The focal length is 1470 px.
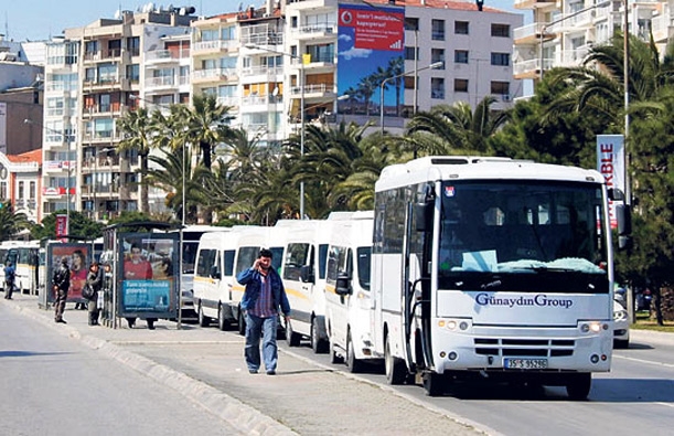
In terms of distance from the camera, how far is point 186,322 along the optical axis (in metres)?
44.0

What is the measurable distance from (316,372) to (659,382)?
17.3 ft

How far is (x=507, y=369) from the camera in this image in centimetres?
1805

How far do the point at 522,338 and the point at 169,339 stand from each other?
574 inches

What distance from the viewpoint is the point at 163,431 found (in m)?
14.8

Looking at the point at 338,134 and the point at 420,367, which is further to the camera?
the point at 338,134

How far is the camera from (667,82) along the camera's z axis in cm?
4728

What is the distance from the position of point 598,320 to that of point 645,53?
3088 centimetres

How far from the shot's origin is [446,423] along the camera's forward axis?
14.5 m

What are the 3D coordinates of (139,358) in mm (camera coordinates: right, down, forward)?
(-3294, 2337, 24500)

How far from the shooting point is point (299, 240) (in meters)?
31.4

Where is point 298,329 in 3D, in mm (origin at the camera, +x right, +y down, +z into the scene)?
(-794, 2290, 30188)

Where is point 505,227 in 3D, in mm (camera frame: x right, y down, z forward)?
(2110, 124, 18359)

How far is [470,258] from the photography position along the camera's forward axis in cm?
1822

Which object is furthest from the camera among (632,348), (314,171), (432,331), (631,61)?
(314,171)

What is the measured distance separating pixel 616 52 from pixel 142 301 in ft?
64.6

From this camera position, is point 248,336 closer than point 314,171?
Yes

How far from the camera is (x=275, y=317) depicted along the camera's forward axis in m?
21.2

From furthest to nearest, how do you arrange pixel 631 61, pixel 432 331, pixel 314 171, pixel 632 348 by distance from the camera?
pixel 314 171 > pixel 631 61 > pixel 632 348 > pixel 432 331

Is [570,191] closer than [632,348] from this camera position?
Yes

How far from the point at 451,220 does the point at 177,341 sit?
13087mm

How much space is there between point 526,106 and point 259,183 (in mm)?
28815

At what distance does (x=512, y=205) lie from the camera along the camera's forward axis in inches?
728
